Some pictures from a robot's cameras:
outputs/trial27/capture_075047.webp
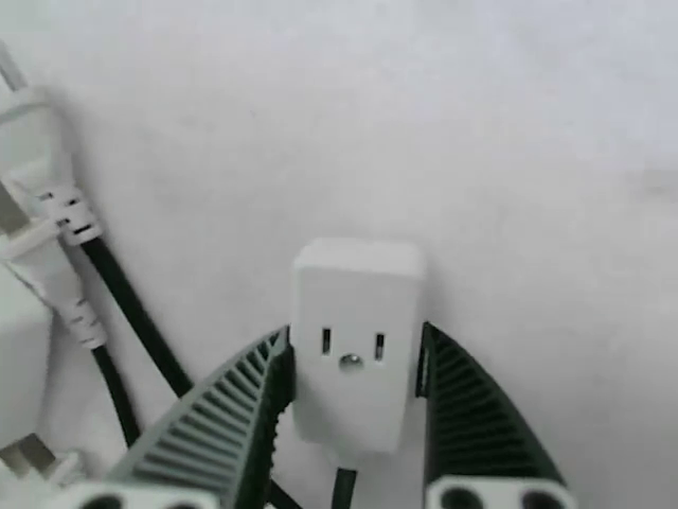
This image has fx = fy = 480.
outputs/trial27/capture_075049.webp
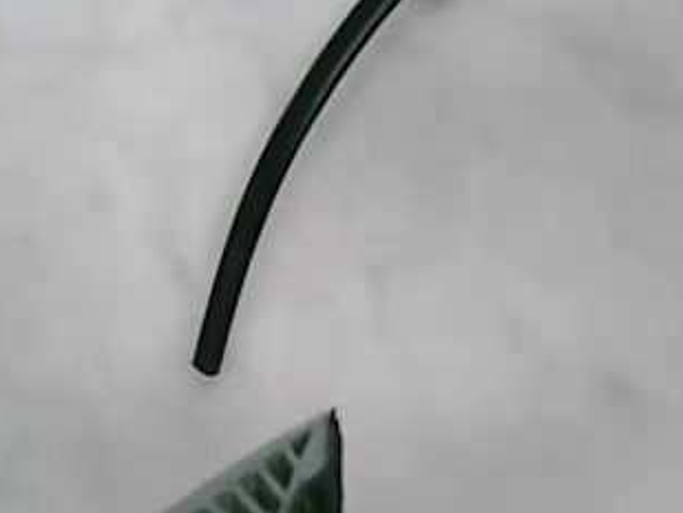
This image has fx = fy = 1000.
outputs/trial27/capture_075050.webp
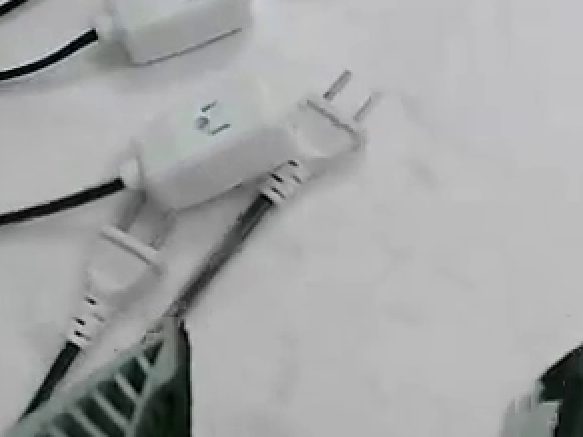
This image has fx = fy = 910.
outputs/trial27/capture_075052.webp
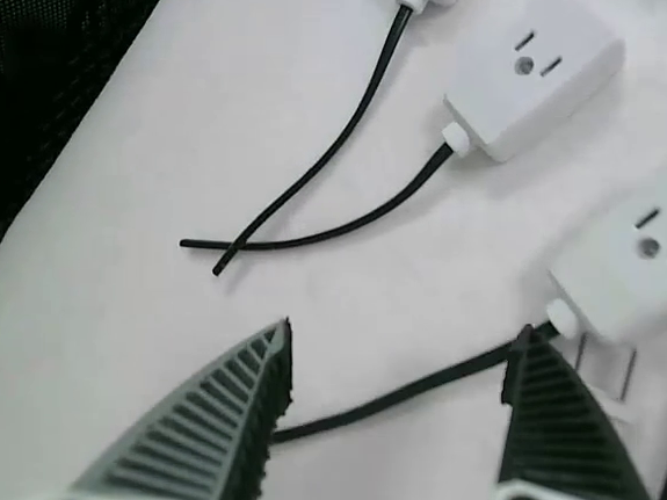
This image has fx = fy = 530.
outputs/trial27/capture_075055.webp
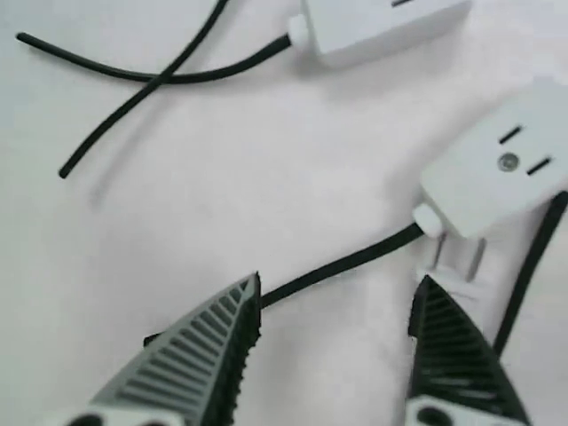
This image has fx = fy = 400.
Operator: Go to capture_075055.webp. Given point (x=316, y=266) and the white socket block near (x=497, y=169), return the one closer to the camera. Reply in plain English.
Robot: the white socket block near (x=497, y=169)
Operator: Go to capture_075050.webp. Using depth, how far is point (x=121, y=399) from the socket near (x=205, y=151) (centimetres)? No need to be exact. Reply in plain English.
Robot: Close to 17 cm.
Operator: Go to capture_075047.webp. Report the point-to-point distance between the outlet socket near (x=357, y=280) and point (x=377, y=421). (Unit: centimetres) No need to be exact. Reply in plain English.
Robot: 4 cm or so.
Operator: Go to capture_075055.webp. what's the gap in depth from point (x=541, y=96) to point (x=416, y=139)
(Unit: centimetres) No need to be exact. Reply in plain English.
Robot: The gap is 2 cm.
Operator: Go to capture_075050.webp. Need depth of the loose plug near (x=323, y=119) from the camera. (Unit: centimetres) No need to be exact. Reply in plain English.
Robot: Somewhere near 28 cm.
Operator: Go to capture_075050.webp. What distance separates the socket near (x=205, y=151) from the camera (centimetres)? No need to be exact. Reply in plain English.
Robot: Around 27 cm.
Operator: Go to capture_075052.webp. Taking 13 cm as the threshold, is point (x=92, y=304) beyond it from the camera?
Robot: Yes.
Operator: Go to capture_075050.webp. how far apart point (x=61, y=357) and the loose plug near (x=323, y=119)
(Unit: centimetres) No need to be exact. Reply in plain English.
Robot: About 11 cm.
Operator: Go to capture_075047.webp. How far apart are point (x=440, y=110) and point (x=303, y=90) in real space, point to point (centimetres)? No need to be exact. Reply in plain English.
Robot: That's roughly 3 cm.
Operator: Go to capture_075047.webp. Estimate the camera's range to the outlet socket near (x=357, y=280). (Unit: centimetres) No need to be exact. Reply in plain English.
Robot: It's about 11 cm away.
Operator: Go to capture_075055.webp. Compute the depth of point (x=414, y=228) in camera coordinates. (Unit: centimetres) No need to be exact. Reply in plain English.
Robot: Somewhere near 13 cm.
